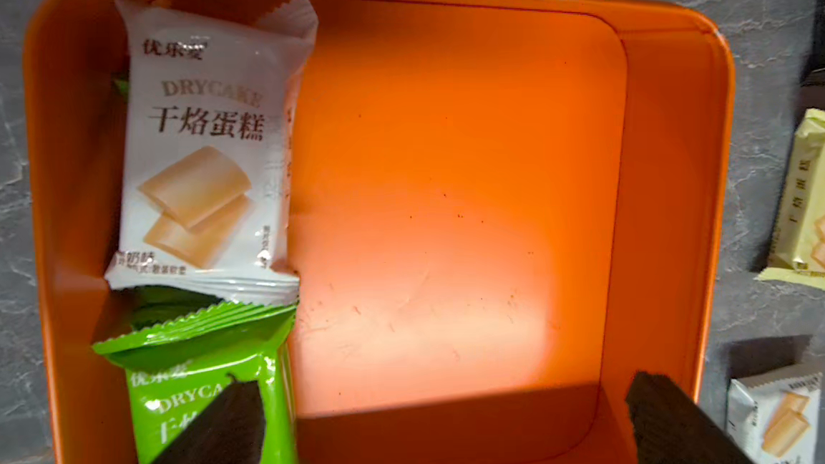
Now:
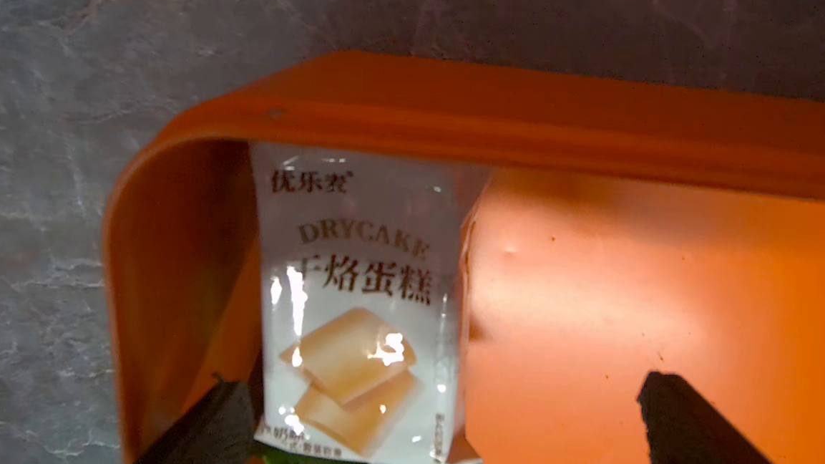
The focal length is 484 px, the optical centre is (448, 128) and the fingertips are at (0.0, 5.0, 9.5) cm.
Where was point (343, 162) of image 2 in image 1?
[200, 35]
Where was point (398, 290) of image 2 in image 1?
[238, 132]
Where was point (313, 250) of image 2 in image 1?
[172, 102]
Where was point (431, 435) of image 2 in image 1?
[259, 245]
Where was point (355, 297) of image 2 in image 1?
[204, 139]
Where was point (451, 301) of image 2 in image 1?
[278, 137]
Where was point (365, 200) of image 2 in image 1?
[216, 65]
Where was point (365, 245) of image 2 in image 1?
[214, 100]
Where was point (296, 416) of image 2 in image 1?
[148, 242]
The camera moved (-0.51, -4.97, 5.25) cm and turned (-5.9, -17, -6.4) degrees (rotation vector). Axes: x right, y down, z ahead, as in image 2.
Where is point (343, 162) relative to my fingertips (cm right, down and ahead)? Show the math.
Match in image 1: (200, 35)
Lens distortion: small
Without the rotation = (200, 35) rotated by (5.9, 17, 6.4) degrees = (371, -24)
Disparity in y = -24 − 162 = -186 px
Pixels from centre = -24 − 128 = -152 px
Depth = (focal length × move down − pixels from centre × move ahead) / disparity = (484 × (-4.97) − (-152) × 5.25) / (-186) = (-2405.48 − (-798)) / (-186) = -1607.48 / (-186) = 8.6 cm
Right of the camera = (x − centre x) × depth / focal length = (343 − 448) × 8.6 / 484 = -1.9 cm
Down from the camera = (y − centre y) × depth / focal length = (162 − 128) × 8.6 / 484 = 0.6 cm
From the fingertips = (right, down, depth) − fingertips = (-1.9, 0.6, 8.6) − (0.0, 5.0, 9.5) = (-1.9, -4.4, -0.9) cm
Between the fingers? no
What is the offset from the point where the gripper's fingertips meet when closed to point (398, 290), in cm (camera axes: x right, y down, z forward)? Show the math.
Match in image 1: (238, 132)
Lens distortion: small
Without the rotation = (238, 132) rotated by (5.9, 17, 6.4) degrees = (396, 69)
Disparity in y = 69 − 290 = -221 px
Pixels from centre = 69 − 128 = -59 px
Depth = (focal length × move down − pixels from centre × move ahead) / disparity = (484 × (-4.97) − (-59) × 5.25) / (-221) = (-2405.48 − (-309.75)) / (-221) = -2095.73 / (-221) = 9.5 cm
Right of the camera ≈ -1.0 cm
Down from the camera ≈ 3.0 cm
From the fingertips = (right, down, depth) − fingertips = (-1.0, 3.0, 9.5) − (0.0, 5.0, 9.5) = (-1.0, -2.0, 0.0) cm
Between the fingers? no
